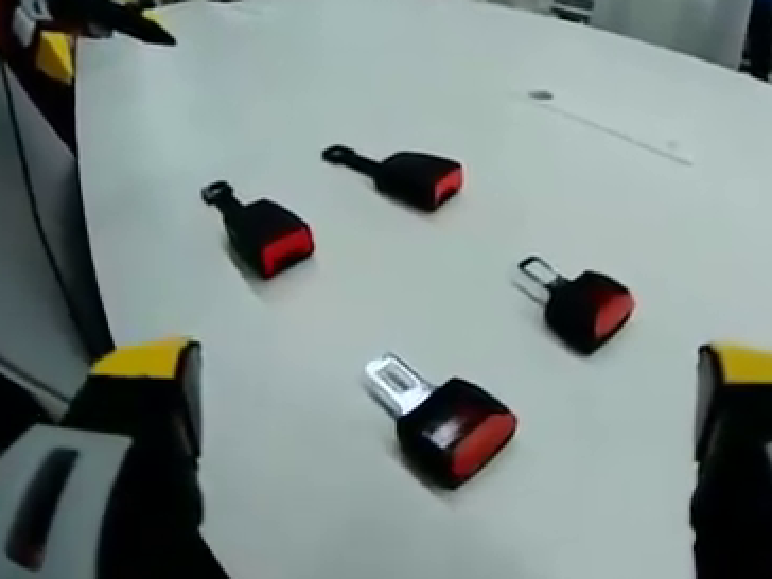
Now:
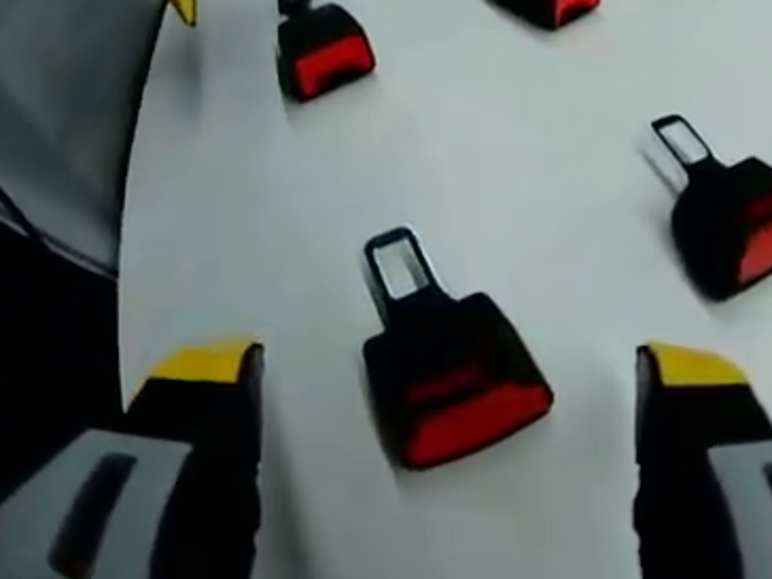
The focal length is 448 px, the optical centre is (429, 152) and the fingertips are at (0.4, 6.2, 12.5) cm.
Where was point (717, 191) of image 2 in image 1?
[570, 295]
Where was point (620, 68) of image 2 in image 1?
[484, 231]
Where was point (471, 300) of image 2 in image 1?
[450, 382]
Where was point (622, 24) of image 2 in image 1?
[478, 198]
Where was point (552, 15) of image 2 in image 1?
[432, 200]
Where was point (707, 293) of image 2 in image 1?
[579, 351]
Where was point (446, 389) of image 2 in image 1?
[455, 432]
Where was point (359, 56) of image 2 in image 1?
[305, 243]
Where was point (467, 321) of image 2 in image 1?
[453, 392]
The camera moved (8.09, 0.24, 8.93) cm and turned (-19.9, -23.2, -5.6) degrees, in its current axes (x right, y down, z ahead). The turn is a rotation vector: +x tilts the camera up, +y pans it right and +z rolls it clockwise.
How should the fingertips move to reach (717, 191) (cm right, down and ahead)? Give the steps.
Same point in image 1: (570, 295)
Lens distortion: too large to triangulate
Depth by eye ≈ 14.5 cm
Right of the camera ≈ 11.0 cm
Down from the camera ≈ 1.5 cm
From the fingertips = (right, down, depth) - fingertips = (11.0, 1.5, 14.5) - (0.4, 6.2, 12.5) = (10.6, -4.7, 2.0) cm
Between the fingers? no
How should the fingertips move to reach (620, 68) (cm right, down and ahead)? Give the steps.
Same point in image 1: (484, 231)
Lens distortion: too large to triangulate
Depth by eye ≈ 23.7 cm
Right of the camera ≈ 10.9 cm
Down from the camera ≈ -4.8 cm
From the fingertips = (right, down, depth) - fingertips = (10.9, -4.8, 23.7) - (0.4, 6.2, 12.5) = (10.5, -11.0, 11.2) cm
Between the fingers? no
